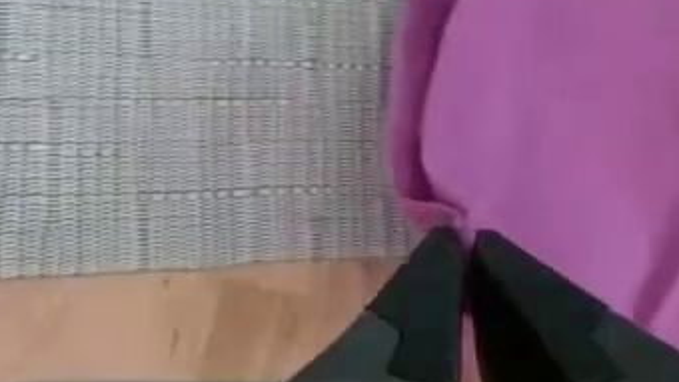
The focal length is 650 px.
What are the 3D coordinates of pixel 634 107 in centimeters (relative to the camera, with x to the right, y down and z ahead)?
(9.4, -2.6, 19.5)

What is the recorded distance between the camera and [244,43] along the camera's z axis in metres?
0.178

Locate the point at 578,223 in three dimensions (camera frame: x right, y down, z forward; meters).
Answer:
(0.071, 0.010, 0.188)

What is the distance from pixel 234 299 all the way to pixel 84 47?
0.075 meters

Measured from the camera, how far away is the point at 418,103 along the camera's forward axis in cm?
18.3

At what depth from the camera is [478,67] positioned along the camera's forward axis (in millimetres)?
184

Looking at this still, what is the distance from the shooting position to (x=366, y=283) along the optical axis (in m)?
0.183

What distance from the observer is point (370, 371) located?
6.1 centimetres

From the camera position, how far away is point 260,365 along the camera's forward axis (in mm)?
176

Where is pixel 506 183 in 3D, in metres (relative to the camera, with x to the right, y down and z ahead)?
(0.048, -0.002, 0.183)

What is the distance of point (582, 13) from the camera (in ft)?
0.632

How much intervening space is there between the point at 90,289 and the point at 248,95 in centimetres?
6.2

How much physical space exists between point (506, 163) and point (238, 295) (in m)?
0.083

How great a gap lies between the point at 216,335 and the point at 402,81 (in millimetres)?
85

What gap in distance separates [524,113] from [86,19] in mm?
121

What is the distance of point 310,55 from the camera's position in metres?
0.182

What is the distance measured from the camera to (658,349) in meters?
0.064

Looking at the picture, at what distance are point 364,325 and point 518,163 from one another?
12.6 cm
